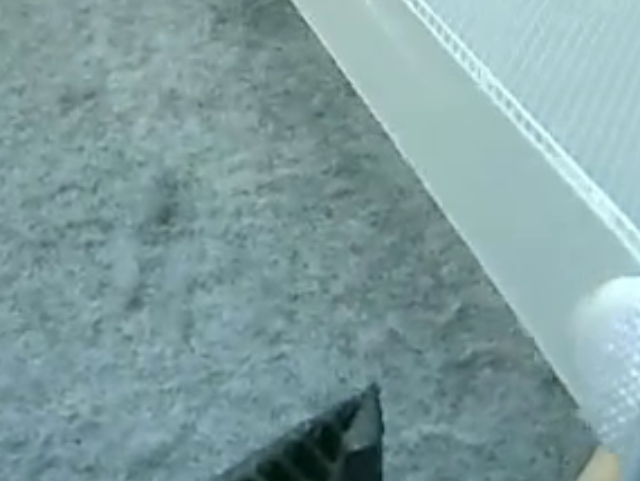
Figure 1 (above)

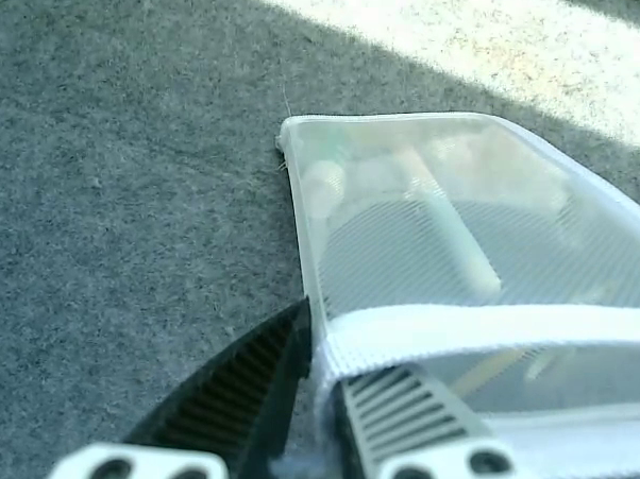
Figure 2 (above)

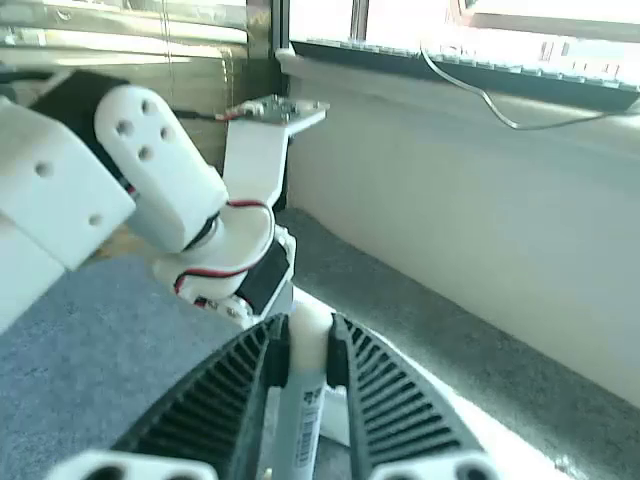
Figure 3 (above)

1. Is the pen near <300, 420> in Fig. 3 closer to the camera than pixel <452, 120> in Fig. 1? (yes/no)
Yes
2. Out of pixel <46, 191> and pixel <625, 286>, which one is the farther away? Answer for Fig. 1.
Pixel <46, 191>
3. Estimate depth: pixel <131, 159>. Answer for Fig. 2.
~11.4in
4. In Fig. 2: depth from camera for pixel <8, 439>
~10.8in
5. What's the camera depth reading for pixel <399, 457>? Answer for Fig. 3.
~3.1in
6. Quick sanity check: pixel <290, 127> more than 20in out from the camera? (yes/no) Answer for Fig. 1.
No
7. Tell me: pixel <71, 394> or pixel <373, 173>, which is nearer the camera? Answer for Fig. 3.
Pixel <71, 394>
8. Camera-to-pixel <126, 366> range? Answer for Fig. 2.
~11.0in
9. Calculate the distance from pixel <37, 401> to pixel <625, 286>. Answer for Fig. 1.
~6.2in
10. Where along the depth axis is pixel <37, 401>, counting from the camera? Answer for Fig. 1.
~9.5in
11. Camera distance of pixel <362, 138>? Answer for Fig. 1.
~10.1in
